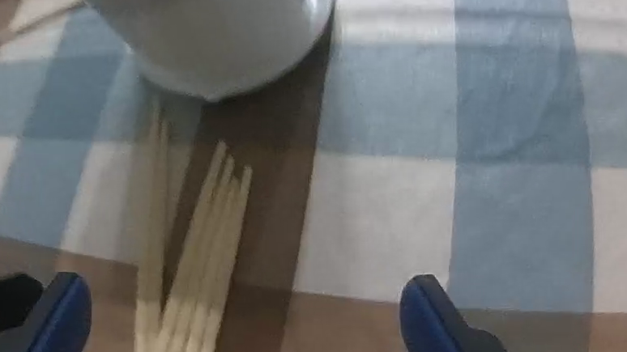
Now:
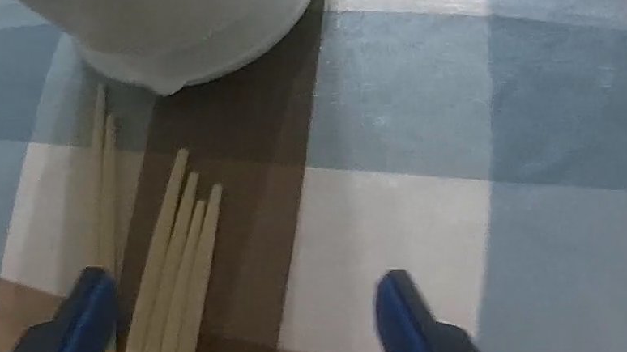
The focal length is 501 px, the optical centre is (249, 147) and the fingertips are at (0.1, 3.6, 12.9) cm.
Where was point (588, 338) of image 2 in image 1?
[542, 283]
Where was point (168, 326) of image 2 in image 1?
[206, 275]
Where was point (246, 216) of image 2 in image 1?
[269, 191]
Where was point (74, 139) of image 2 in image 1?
[132, 137]
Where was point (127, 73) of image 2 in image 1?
[181, 85]
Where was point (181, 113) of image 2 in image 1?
[220, 116]
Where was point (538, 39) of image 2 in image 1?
[496, 58]
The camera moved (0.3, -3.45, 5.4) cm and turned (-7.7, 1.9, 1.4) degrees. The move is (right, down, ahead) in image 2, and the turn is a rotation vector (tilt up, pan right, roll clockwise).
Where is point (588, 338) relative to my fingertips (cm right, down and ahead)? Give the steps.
Match in image 1: (542, 283)
Lens distortion: too large to triangulate
Depth by eye ≈ 12.5 cm
Right of the camera ≈ 10.9 cm
Down from the camera ≈ 6.1 cm
From the fingertips = (right, down, depth) - fingertips = (10.9, 6.1, 12.5) - (0.1, 3.6, 12.9) = (10.8, 2.5, -0.4) cm
If I closed now, would that point be between the fingertips? no
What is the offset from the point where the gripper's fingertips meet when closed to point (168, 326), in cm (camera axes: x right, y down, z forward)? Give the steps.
Match in image 1: (206, 275)
Lens distortion: small
Corrected for the turn = (206, 275) rotated by (7.7, -1.9, -1.4) degrees = (193, 207)
Shift in y = 207 - 326 = -119 px
Pixels from centre = 207 - 147 = 60 px
Depth = (focal length × move down - pixels from centre × move ahead) / shift = (501 × (-3.45) - 60 × 5.4) / (-119) = (-1728.45 - 324) / (-119) = -2052.45 / (-119) = 17.2 cm
Right of the camera ≈ -2.9 cm
Down from the camera ≈ 6.5 cm
From the fingertips = (right, down, depth) - fingertips = (-2.9, 6.5, 17.2) - (0.1, 3.6, 12.9) = (-3.0, 2.9, 4.3) cm
If I closed now, would that point be between the fingertips? no
